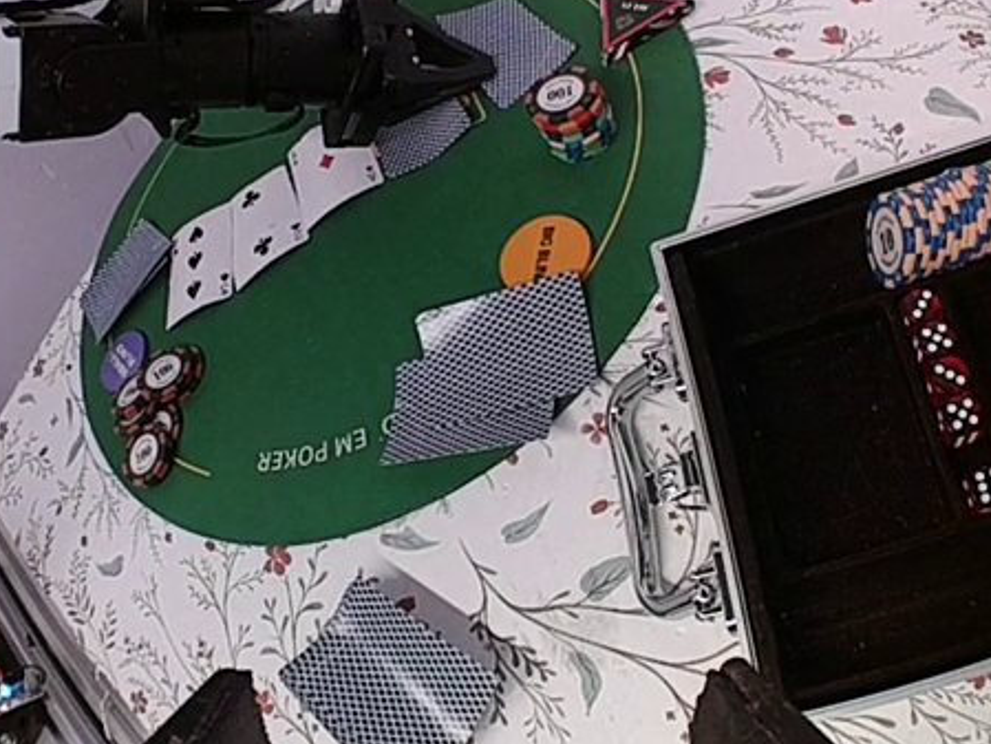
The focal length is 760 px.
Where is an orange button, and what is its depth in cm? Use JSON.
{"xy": [544, 250], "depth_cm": 37.9}
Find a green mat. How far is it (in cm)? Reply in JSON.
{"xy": [312, 358], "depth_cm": 41.9}
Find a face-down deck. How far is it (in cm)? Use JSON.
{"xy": [396, 678], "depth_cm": 29.8}
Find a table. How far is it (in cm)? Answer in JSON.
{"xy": [533, 557], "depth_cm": 31.3}
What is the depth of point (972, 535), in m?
0.222
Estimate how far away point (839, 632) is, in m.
0.225
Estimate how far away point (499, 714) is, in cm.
28.5
